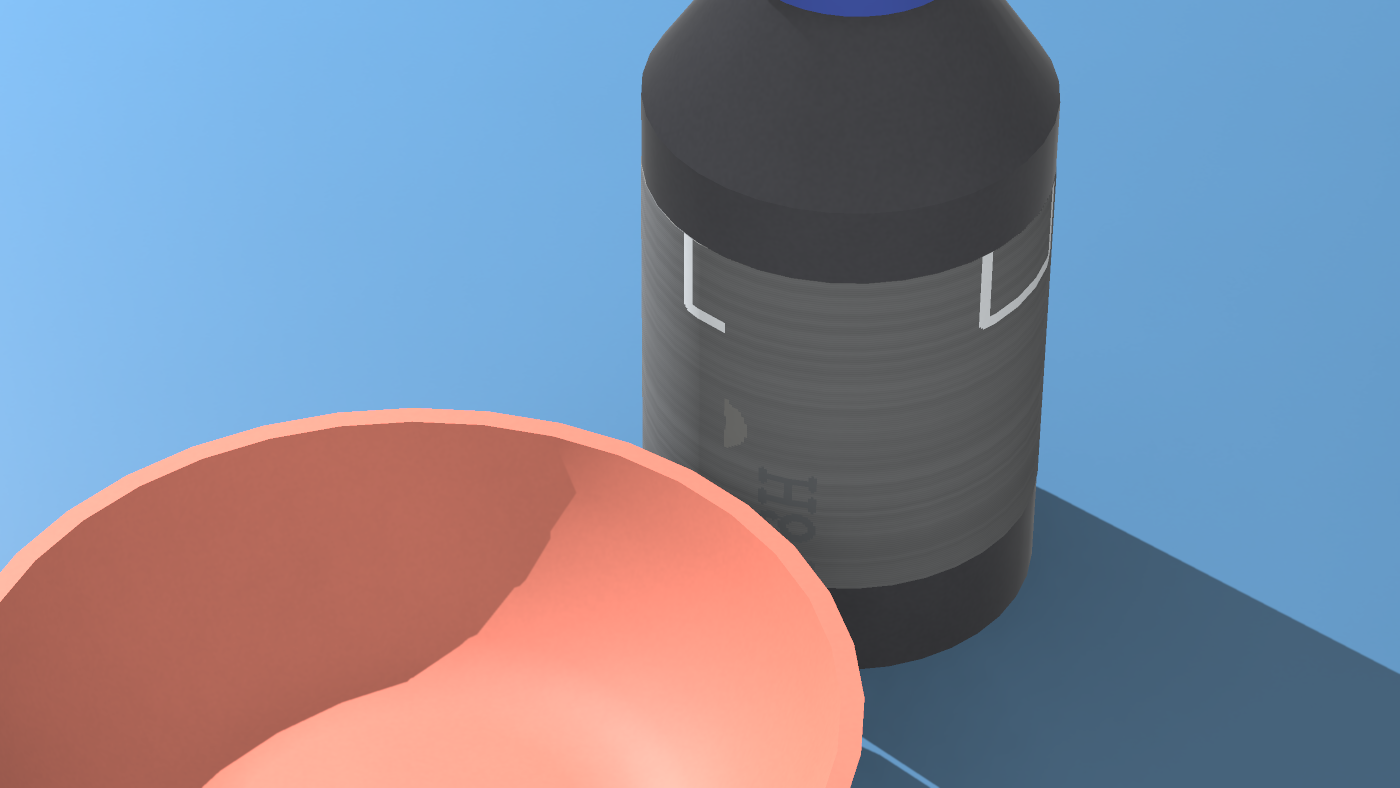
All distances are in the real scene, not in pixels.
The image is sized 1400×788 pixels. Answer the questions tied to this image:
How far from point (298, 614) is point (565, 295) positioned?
0.300ft

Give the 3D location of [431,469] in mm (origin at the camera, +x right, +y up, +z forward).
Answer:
(-37, -10, 641)

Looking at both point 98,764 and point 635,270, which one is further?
point 635,270

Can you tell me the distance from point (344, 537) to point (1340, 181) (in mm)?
183

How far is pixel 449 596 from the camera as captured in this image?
0.640 meters

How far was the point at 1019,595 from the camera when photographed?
65.6cm

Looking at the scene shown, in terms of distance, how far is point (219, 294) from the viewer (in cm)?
70.9

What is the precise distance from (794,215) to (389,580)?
8.6cm

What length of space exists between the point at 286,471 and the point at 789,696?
0.079 m

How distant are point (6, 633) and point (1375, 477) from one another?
20.1 cm

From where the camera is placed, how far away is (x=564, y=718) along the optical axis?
0.630 metres

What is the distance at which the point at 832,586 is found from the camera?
0.634 metres

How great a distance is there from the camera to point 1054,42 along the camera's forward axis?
0.762 meters

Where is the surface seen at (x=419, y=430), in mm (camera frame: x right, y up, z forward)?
(-38, -5, 640)

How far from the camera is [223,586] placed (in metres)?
0.635

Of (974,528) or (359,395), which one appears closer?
(974,528)

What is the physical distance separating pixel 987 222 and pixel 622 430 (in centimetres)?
9.8

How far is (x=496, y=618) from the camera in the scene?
0.639 metres

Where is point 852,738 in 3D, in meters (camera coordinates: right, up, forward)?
(0.019, -0.044, 0.591)

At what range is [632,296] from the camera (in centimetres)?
70.9
